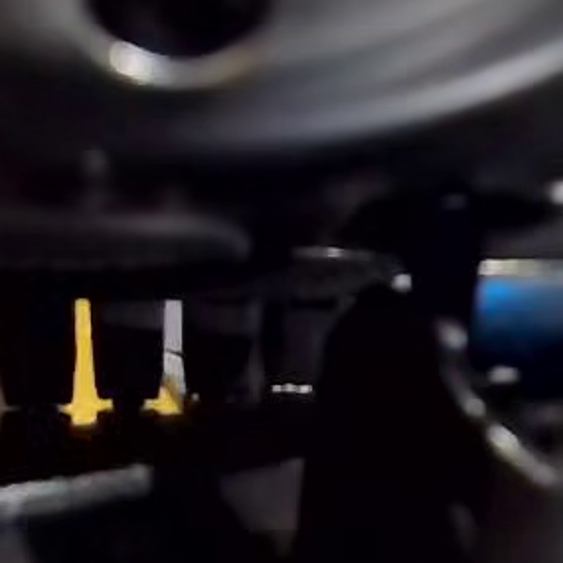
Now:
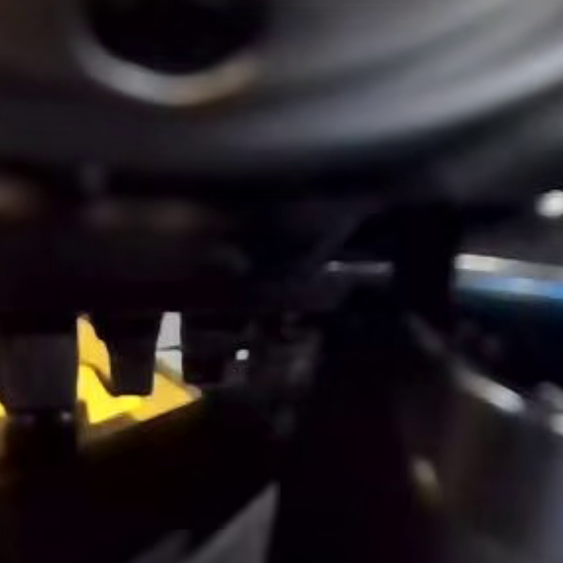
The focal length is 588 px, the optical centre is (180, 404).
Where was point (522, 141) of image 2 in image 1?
on the gripper
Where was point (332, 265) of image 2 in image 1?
on the gripper
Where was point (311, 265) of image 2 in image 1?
on the gripper
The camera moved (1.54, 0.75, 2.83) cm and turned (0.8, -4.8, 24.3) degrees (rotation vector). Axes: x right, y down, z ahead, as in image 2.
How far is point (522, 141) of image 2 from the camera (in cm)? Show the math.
Same point in image 1: it moves with the camera, so can't triangulate
Estimated depth ≈ 4.7 cm
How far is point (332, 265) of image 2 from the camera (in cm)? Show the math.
Same point in image 1: it moves with the camera, so can't triangulate
Estimated depth ≈ 6.7 cm
